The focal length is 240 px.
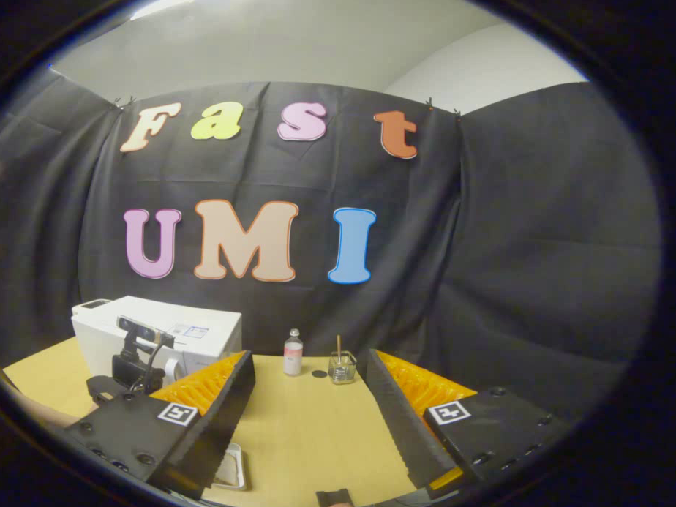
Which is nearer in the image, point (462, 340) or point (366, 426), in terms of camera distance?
point (366, 426)

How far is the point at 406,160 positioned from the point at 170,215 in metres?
0.965

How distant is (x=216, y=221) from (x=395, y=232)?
0.659 m

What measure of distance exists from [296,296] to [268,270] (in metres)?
0.146

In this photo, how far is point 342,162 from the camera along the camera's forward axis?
0.813 meters

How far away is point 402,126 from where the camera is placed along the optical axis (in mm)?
852

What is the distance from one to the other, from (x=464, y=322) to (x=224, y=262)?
89.6 cm

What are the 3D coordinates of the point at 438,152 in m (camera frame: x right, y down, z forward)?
(0.446, -0.490, 0.855)

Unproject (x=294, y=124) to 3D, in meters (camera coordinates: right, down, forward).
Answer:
(-0.158, -0.581, 0.782)

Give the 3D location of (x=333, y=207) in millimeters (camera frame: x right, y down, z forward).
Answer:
(-15, -185, 812)

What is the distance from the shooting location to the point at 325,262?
31.99 inches

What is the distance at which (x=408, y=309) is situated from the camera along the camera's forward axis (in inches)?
34.94

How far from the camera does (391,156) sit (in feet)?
2.792

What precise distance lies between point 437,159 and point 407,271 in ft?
1.802

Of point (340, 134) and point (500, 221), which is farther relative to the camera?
point (340, 134)

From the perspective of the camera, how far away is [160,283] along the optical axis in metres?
0.699

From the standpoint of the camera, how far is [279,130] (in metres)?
0.774

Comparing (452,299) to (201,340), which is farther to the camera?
(452,299)

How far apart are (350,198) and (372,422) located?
2.666ft

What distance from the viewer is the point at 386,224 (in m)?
0.847

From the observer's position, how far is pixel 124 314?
0.394 metres
